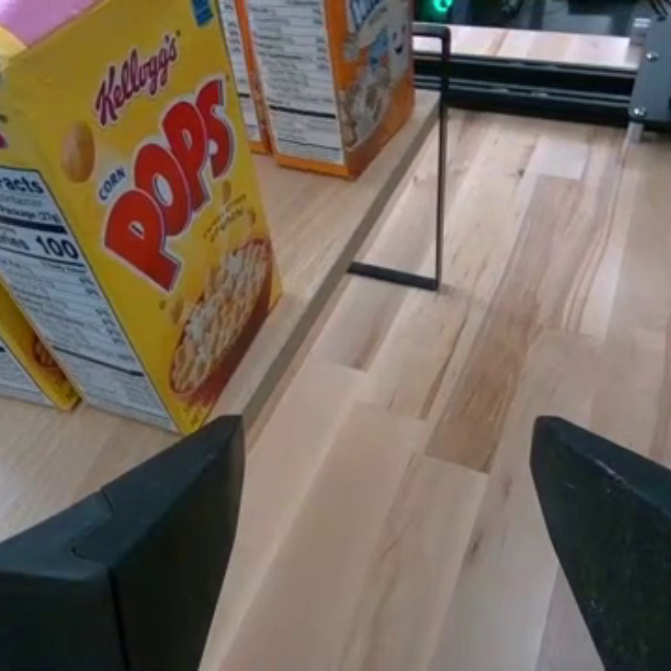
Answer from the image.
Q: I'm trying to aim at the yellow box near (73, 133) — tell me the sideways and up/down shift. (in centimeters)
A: To line the gripper up with the yellow box near (73, 133), it should move 6.5 cm to the left and 5.3 cm up.
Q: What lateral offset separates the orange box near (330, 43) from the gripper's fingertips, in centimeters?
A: Measured left/right from the fingertips, the orange box near (330, 43) sits 1.5 cm to the left.
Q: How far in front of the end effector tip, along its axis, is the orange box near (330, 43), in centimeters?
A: The approach depth from the fingertips to the orange box near (330, 43) is about 15.6 cm.
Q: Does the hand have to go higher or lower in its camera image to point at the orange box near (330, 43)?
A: Judging by the wrist camera, the tool tip reaches alignment with the orange box near (330, 43) by moving up.
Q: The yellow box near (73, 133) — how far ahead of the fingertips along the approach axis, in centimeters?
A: Projected onto the approach axis, the distance from the fingertips to the yellow box near (73, 133) comes to 3.3 cm.
